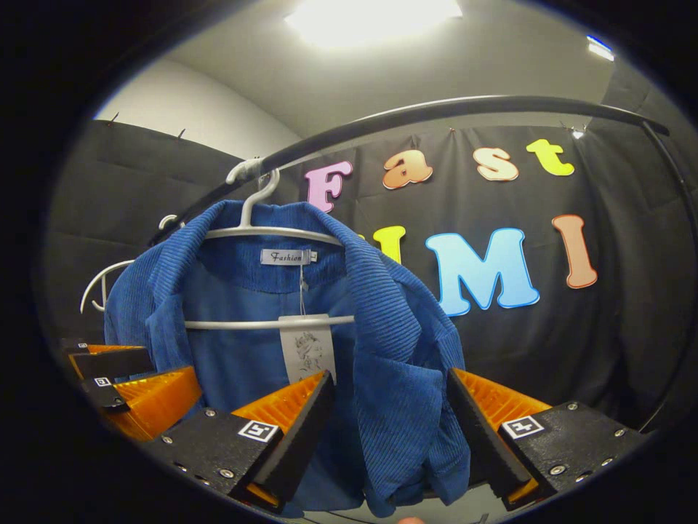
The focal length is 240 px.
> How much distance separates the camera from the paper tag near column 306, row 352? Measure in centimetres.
It's 20.4 centimetres away.
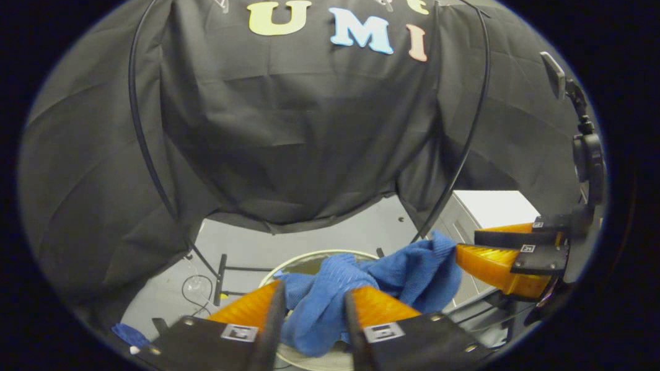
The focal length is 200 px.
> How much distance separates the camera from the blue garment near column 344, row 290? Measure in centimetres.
It's 12.3 centimetres away.
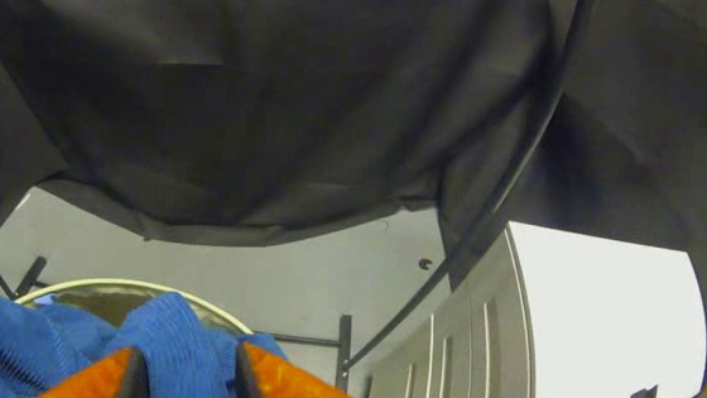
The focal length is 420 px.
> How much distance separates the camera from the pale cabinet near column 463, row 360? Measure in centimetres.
It's 47.8 centimetres away.
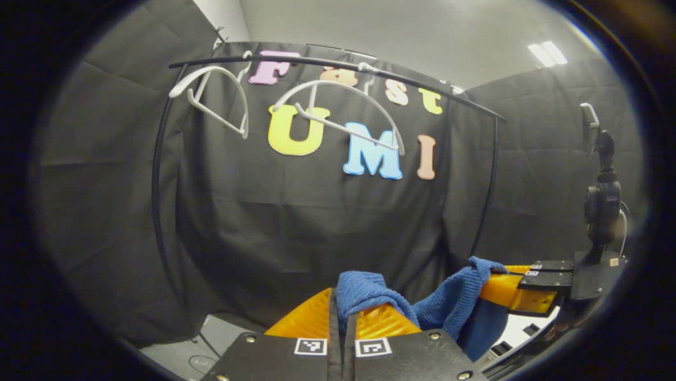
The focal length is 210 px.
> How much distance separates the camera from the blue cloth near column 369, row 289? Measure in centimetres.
It's 11.6 centimetres away.
